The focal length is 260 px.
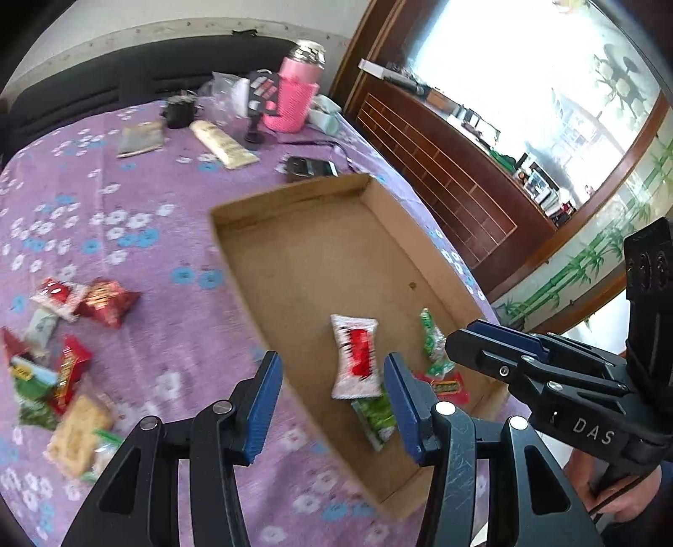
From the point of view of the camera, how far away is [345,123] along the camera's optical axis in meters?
0.520

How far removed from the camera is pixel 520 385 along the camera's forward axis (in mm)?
90

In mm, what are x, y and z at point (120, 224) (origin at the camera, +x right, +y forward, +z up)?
(-240, 213, 74)

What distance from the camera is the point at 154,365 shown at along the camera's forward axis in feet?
0.546

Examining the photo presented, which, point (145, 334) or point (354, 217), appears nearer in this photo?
point (145, 334)

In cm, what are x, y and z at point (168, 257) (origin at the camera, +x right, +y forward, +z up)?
(-16.4, 22.0, 3.3)

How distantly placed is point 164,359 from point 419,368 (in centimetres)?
23.1

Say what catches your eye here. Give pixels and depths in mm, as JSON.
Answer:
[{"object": "white-and-red packet", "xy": [356, 358], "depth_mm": 199}, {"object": "cardboard tray", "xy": [236, 253], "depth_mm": 232}, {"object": "purple flowered tablecloth", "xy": [126, 236], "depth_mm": 210}]

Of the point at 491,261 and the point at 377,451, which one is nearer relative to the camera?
the point at 377,451

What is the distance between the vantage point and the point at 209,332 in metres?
0.200

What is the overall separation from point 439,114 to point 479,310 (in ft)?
3.025

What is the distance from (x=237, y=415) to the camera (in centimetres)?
7.4

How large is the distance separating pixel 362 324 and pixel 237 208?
0.158 m

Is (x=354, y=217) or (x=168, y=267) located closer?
(x=168, y=267)

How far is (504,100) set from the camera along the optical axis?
0.768 meters

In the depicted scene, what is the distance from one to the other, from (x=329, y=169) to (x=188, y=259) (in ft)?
0.818

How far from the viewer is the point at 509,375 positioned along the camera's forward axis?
0.100 meters

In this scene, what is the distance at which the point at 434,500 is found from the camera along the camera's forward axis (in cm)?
4.3
